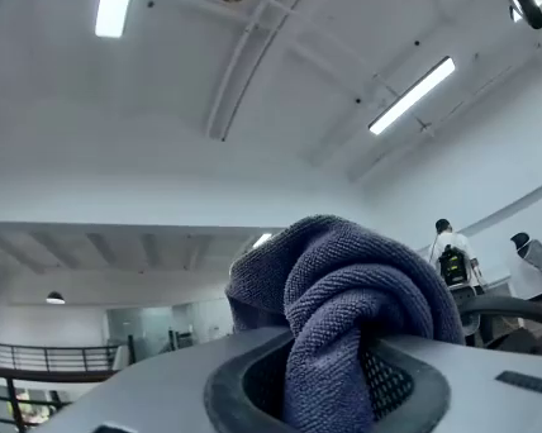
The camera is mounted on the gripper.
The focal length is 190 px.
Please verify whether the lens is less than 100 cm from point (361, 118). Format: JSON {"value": false}
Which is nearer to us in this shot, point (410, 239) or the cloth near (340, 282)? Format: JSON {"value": "cloth near (340, 282)"}
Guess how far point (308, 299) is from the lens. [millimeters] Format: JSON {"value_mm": 75}
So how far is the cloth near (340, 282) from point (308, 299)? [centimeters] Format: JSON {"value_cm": 1.5}
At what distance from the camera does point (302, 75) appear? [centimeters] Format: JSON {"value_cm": 197.3}
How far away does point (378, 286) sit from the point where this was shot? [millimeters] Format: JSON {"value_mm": 67}
